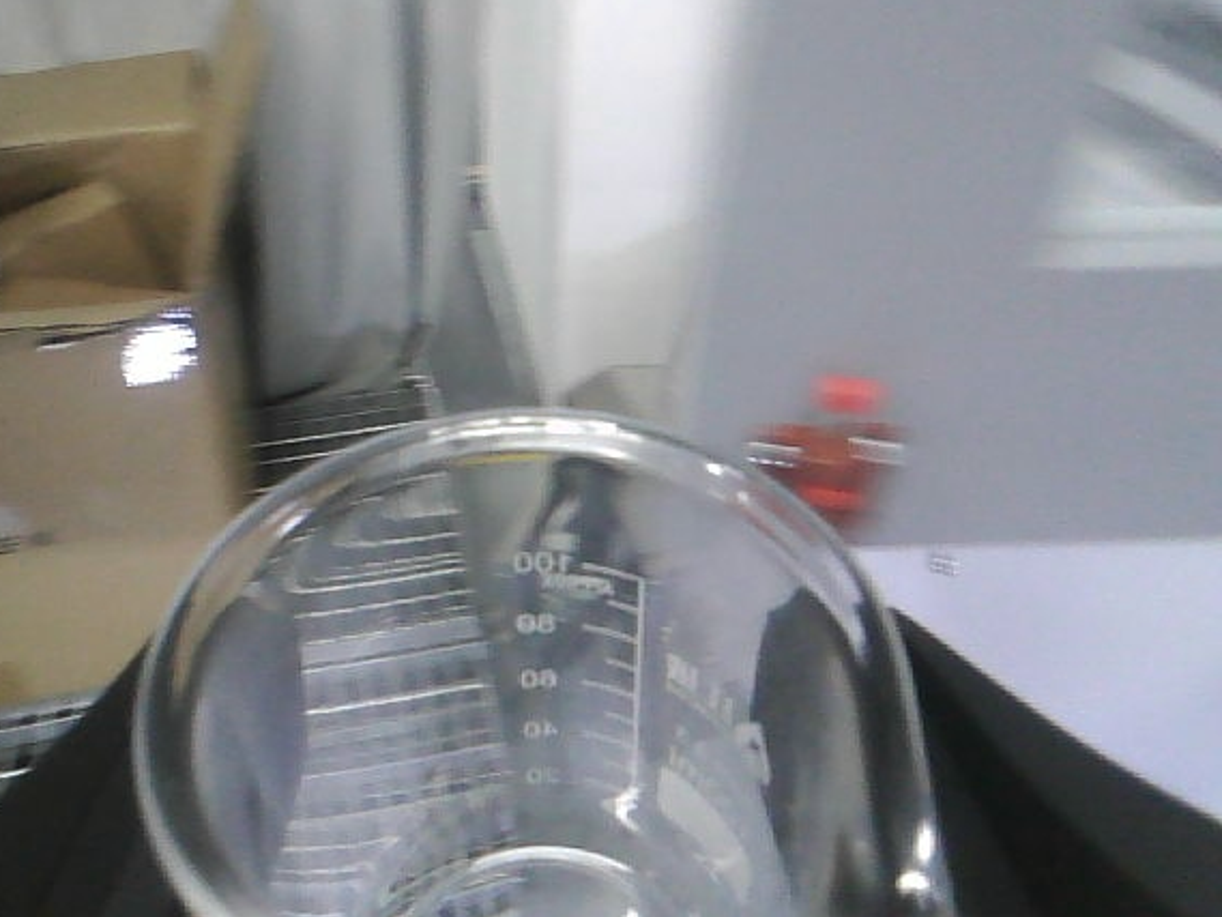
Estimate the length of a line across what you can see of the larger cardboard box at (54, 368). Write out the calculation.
Real size ~ 75.4 cm
Edges: (54, 69), (54, 694)
Size in pixels = 694 - 69 = 625 px
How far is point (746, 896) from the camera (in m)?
0.103
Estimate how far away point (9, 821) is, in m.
0.078
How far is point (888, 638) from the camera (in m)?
0.094
